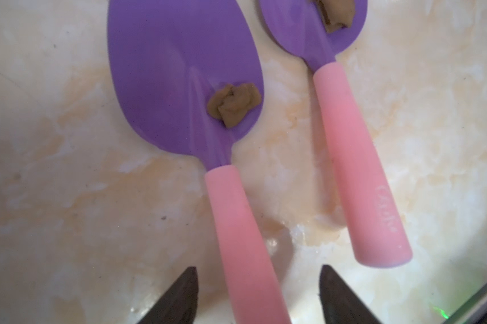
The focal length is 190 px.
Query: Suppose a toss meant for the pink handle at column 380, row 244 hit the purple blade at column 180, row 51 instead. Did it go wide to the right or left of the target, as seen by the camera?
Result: Left
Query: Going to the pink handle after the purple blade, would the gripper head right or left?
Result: Right
